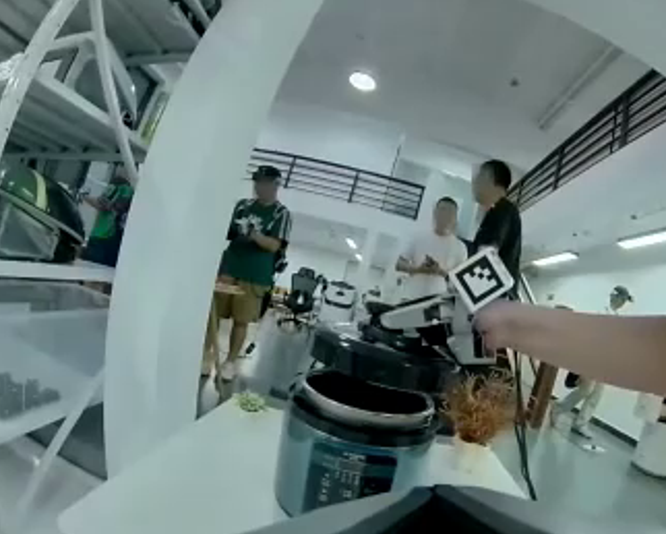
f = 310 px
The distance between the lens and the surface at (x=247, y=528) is 366 millimeters.
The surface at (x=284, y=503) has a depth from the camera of 392 millimeters.
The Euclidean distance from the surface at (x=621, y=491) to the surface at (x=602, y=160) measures 2955 millimeters.
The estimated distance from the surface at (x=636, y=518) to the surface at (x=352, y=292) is 5040 millimeters.
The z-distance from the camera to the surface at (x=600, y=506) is 1046 millimeters.
